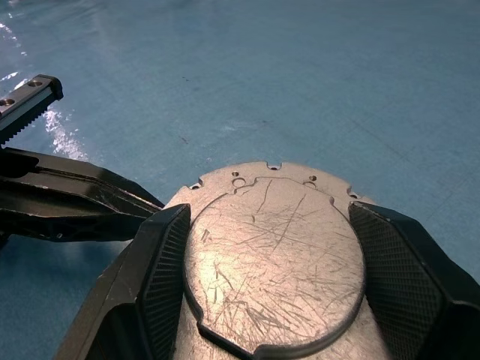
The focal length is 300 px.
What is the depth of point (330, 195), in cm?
10.6
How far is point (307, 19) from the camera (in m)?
0.331
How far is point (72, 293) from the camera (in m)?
0.133
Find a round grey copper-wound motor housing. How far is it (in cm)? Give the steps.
Position in the image: (275, 266)
Opposite edges: (184, 267), (363, 258)
Size in pixels = sqrt((363 - 184)**2 + (267 - 258)**2) = 179 px
True size ~ 5.3 cm
Depth = focal length * true size / size in pixels = 300 * 5.3 / 179 = 8.9 cm
